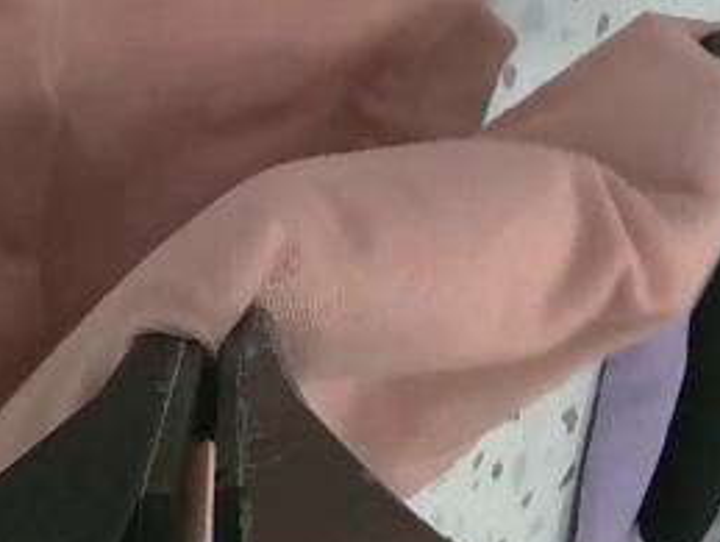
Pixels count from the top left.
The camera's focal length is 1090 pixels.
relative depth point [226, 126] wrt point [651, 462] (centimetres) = -28.6
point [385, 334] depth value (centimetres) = 16.7
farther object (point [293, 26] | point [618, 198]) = point [293, 26]
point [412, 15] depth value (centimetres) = 31.4
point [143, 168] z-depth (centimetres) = 25.9
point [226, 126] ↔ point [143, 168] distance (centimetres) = 2.7
